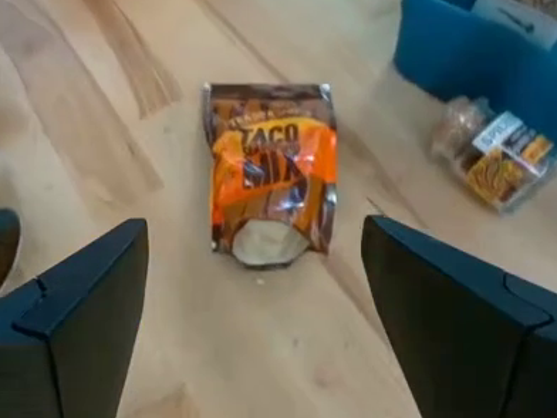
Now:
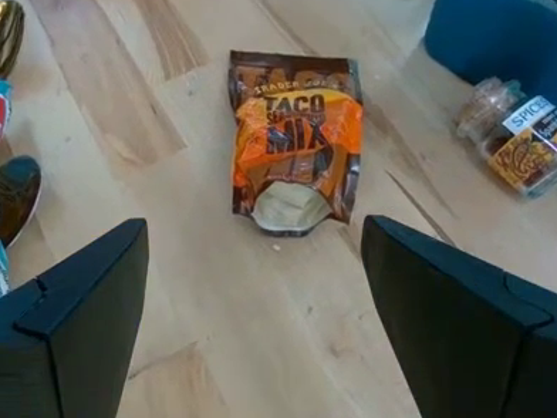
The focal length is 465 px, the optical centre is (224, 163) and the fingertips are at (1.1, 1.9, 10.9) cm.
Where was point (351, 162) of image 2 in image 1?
[326, 192]
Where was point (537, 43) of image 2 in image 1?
[500, 61]
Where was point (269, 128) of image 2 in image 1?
[245, 162]
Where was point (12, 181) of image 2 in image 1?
out of view
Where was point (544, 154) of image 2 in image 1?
[515, 171]
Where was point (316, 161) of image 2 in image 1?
[291, 194]
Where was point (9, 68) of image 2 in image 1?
out of view
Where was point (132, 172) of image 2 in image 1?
[113, 215]
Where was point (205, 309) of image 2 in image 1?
[191, 350]
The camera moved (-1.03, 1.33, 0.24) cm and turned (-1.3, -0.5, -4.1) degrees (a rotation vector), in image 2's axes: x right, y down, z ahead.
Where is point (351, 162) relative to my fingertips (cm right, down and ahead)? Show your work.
In image 1: (326, 192)
Lens distortion: small
Without the rotation = (326, 192) rotated by (1.3, 0.5, 4.1) degrees = (328, 189)
Parallax in y = 189 - 162 = 27 px
Pixels from centre = 189 - 163 = 26 px
Depth = (focal length × move down - pixels from centre × move ahead) / parallax = (465 × 1.33 - 26 × 0.24) / 27 = (618.45 - 6.24) / 27 = 612.21 / 27 = 22.7 cm
Right of the camera = (x - centre x) × depth / focal length = (351 - 224) × 22.7 / 465 = 6.2 cm
Down from the camera = (y - centre y) × depth / focal length = (162 - 163) × 22.7 / 465 = 0.0 cm
From the fingertips = (right, down, depth) - fingertips = (6.2, 0.0, 22.7) - (1.1, 1.9, 10.9) = (5.1, -1.9, 11.8) cm
Between the fingers? no
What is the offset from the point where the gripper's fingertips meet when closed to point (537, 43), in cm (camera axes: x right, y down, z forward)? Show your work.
In image 1: (500, 61)
Lens distortion: small
Without the rotation = (500, 61) rotated by (1.3, 0.5, 4.1) degrees = (514, 70)
Parallax in y = 70 - 43 = 27 px
Pixels from centre = 70 - 163 = -93 px
Depth = (focal length × move down - pixels from centre × move ahead) / parallax = (465 × 1.33 - (-93) × 0.24) / 27 = (618.45 - (-22.32)) / 27 = 640.77 / 27 = 23.7 cm
Right of the camera ≈ 16.2 cm
Down from the camera ≈ -6.2 cm
From the fingertips = (right, down, depth) - fingertips = (16.2, -6.2, 23.7) - (1.1, 1.9, 10.9) = (15.1, -8.1, 12.8) cm
Between the fingers? no
